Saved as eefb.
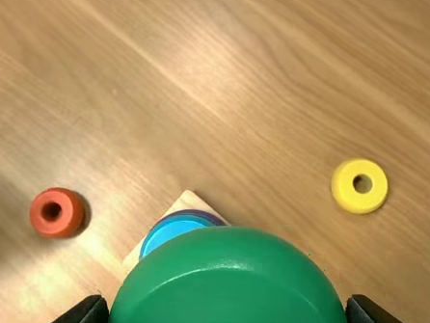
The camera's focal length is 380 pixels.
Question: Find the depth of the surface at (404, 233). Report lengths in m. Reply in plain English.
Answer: I'd estimate 0.325 meters.

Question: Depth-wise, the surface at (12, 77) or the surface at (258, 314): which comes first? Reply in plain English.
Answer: Going with the surface at (258, 314).

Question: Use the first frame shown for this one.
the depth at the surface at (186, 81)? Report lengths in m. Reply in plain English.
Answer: Its depth is about 0.357 meters.

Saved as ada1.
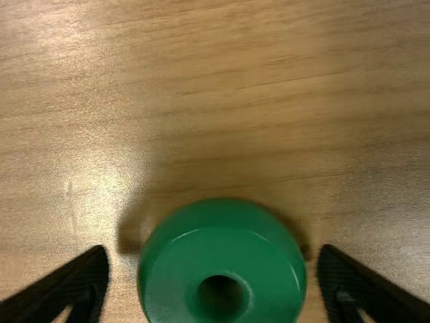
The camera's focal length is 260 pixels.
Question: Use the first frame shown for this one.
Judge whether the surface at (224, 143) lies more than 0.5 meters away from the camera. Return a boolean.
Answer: False

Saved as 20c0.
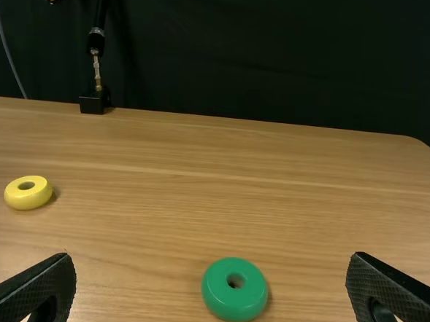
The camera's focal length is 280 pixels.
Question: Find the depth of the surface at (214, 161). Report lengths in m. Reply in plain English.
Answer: Roughly 0.454 meters from the viewpoint.

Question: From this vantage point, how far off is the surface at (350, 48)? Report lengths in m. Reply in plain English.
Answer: Maybe 0.616 meters.

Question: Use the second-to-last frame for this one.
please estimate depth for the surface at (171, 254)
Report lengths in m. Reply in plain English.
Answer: Looks like 0.080 meters.

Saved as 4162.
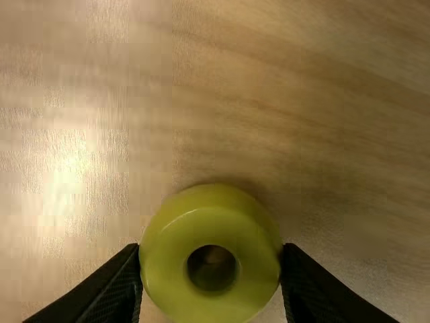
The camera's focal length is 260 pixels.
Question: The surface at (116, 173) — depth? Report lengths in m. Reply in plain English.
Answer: Somewhere near 0.095 meters.

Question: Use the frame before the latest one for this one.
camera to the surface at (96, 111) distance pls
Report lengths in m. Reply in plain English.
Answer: About 0.563 meters from the camera.

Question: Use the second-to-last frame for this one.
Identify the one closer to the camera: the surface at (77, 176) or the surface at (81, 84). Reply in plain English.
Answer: The surface at (77, 176) is in front.

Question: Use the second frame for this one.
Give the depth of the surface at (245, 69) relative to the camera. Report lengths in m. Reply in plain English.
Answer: Maybe 0.087 meters.

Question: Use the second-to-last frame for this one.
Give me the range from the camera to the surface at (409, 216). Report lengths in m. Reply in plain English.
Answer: Around 0.383 meters.

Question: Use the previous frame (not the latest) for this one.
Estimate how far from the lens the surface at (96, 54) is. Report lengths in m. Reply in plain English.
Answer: I'd say 0.556 meters.

